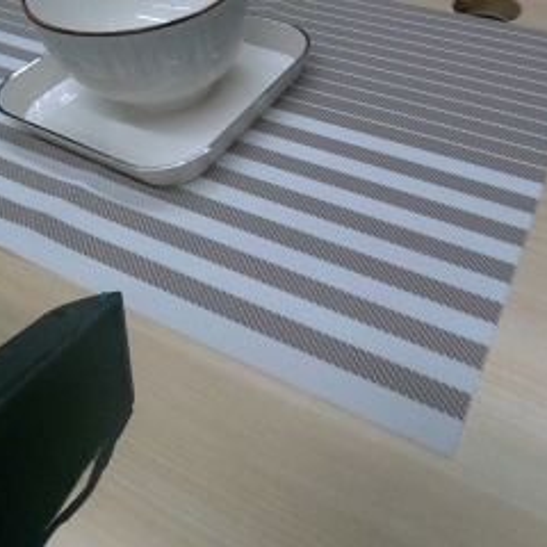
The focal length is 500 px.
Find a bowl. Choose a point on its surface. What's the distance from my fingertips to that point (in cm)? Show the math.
Where the fingertips would meet: pixel (364, 302), depth ≈ 11.2 cm
Bowl: pixel (147, 51), depth ≈ 24.3 cm
Ahead = object depth − fingertip depth = 24.3 − 11.2 = 13.1 cm
Right of the fingertips ≈ -9.7 cm
Down from the fingertips ≈ -11.6 cm
Straight-line distance = √(ahead² + right² + down²) = √(13.1² + (-9.7)² + (-11.6)²) = 20.0 cm
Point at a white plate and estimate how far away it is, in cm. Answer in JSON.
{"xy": [160, 147], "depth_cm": 27.8}
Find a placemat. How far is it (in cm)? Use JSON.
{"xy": [324, 258], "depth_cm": 23.0}
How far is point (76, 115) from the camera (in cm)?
29.9
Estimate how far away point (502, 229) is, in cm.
23.7
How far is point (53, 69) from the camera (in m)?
0.31
